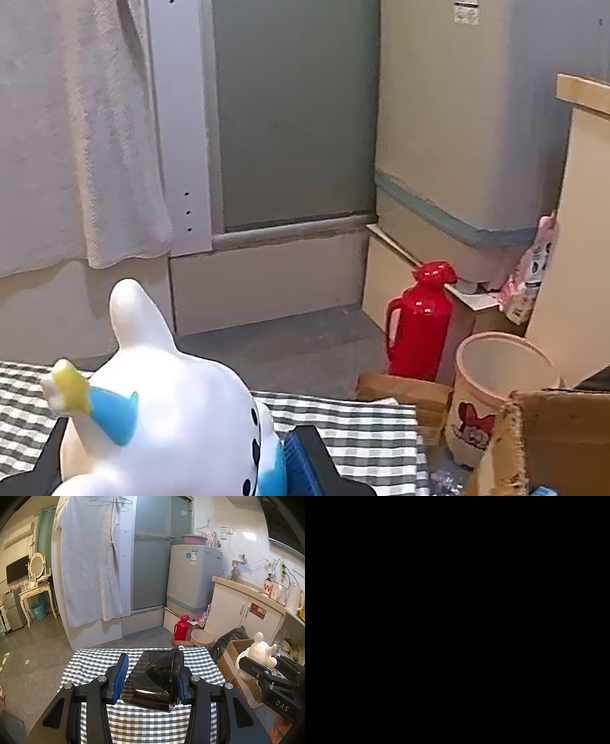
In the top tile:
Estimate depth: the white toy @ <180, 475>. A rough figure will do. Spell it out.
Seven centimetres.
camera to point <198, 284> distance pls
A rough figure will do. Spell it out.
One hundred thirty-seven centimetres.
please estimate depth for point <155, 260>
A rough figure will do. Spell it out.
One hundred twenty-six centimetres.
